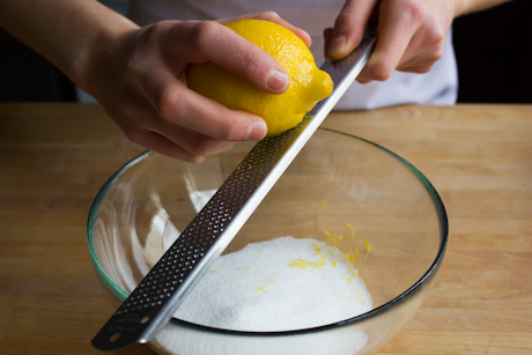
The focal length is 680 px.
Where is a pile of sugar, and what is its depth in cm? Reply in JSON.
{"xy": [276, 288], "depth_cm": 49.8}
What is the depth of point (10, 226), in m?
0.590
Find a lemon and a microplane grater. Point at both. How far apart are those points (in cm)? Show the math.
Lemon: pixel (257, 97), depth ≈ 41.2 cm
Microplane grater: pixel (222, 216), depth ≈ 40.0 cm
Offset across the image ≈ 7.4 cm
Depth offset = 41.2 - 40.0 = 1.2 cm
Straight-line distance = √(offset across the image² + depth offset²) = √(7.4² + 1.2²) = 7.5 cm
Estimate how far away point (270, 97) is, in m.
0.413
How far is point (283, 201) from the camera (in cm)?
59.6
